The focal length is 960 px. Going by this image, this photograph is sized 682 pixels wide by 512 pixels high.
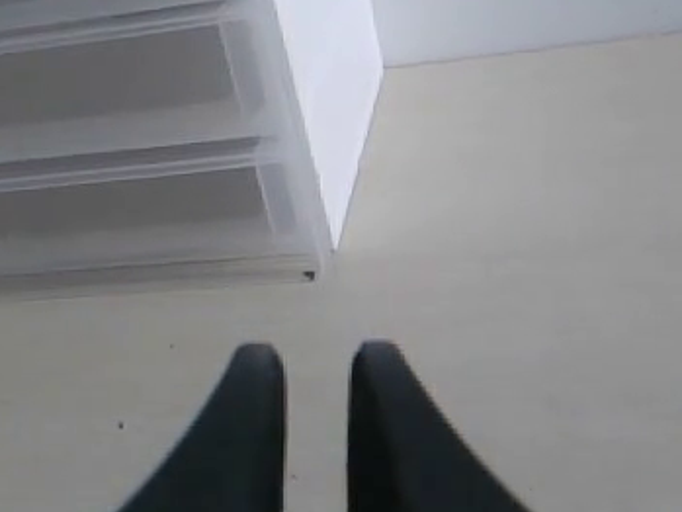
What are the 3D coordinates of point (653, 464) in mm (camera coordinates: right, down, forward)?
(109, 72, 351)

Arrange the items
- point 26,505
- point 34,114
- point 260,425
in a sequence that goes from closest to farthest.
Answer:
point 260,425 → point 26,505 → point 34,114

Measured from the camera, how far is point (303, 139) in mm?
466

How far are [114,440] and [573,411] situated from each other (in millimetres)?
190

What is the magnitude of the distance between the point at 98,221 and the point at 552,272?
0.785ft

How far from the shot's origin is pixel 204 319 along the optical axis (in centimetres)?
47.8

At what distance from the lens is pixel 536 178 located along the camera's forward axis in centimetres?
52.4

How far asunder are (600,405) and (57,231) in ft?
0.994

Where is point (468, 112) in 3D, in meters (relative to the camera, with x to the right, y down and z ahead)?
(0.080, -0.091, 0.605)

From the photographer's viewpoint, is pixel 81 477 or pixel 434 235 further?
pixel 434 235

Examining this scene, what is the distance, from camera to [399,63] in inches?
26.56

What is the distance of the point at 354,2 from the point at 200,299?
0.225 meters

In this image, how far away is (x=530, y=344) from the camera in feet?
1.362

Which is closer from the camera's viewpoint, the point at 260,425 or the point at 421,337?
the point at 260,425

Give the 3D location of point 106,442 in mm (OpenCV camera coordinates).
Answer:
(-100, 79, 419)

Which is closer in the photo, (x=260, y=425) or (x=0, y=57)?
(x=260, y=425)

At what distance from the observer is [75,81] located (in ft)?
1.534

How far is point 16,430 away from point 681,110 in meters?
0.393

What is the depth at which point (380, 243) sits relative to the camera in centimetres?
50.3

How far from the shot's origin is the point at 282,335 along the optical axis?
455mm

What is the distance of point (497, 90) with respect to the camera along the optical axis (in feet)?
2.033

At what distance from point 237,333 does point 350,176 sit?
133 millimetres

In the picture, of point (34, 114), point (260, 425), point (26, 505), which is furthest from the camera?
point (34, 114)
